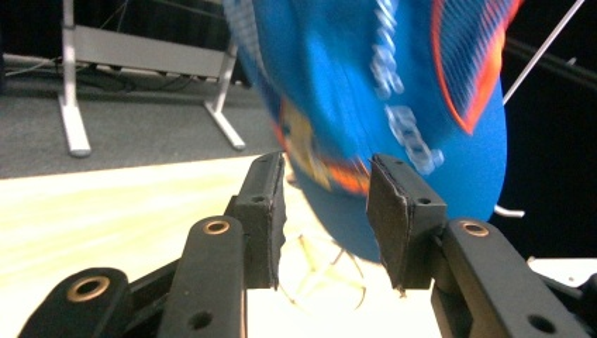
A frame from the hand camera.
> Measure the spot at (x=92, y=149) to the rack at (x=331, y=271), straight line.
~1244mm
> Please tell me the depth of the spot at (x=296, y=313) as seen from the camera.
~350mm
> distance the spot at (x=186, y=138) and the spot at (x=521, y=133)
~1459mm
